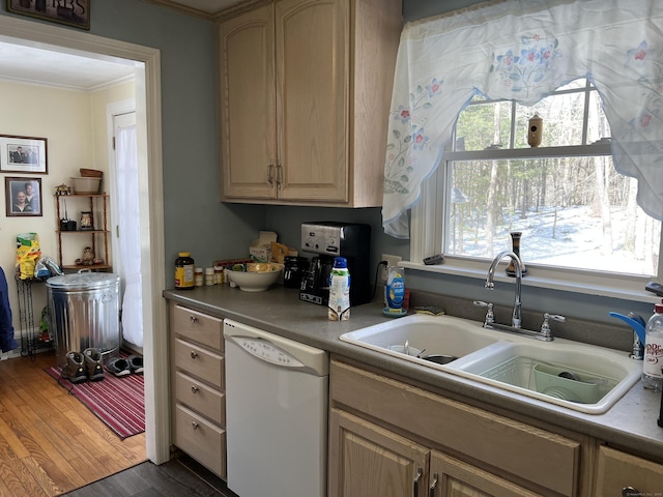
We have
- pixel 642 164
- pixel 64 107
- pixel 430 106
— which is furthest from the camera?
pixel 64 107

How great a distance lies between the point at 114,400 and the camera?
3.46m

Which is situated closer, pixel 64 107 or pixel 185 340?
pixel 185 340

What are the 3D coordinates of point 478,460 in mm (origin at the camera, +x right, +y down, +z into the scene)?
(394, 570, 1436)

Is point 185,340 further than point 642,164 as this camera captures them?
Yes

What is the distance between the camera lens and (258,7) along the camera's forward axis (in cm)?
244

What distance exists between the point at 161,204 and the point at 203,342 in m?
0.70

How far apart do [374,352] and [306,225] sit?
87 centimetres

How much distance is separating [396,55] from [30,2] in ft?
4.83

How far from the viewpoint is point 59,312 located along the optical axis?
4.03 m

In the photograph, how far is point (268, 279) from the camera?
8.70 ft

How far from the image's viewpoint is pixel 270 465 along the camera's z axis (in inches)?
81.7

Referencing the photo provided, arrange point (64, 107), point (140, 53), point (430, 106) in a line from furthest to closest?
point (64, 107)
point (140, 53)
point (430, 106)

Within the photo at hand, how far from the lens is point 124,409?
10.9ft

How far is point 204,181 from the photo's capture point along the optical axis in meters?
2.74

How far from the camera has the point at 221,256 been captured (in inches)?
112

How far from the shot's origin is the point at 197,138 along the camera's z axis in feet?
8.83

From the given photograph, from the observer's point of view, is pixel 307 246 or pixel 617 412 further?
pixel 307 246

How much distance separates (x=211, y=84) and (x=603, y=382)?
2196 mm

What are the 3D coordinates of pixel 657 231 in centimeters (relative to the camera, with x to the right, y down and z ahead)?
(104, -5, 171)

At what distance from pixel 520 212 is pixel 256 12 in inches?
58.3

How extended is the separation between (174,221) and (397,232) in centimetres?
113

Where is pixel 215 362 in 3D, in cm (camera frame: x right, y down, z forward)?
(-51, 50, 234)
